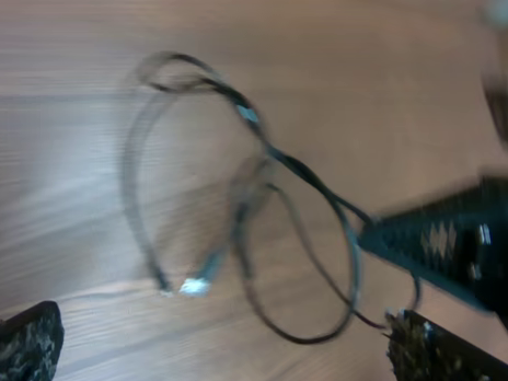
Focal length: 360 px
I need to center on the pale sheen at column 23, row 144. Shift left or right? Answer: Left
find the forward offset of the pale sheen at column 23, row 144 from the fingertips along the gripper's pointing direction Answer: 10.9 inches
